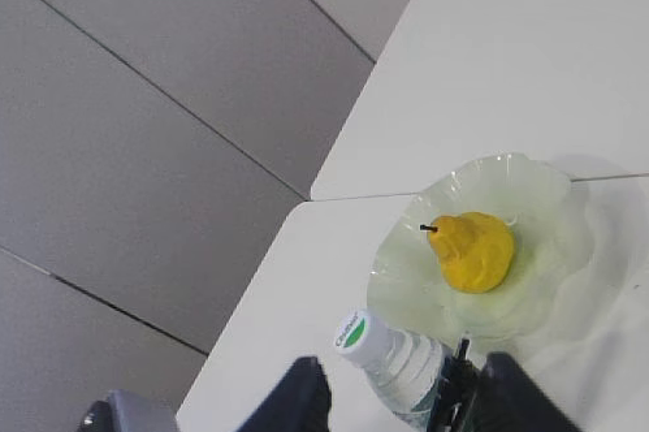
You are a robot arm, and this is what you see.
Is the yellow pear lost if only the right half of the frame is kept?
no
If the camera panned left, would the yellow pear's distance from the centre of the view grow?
yes
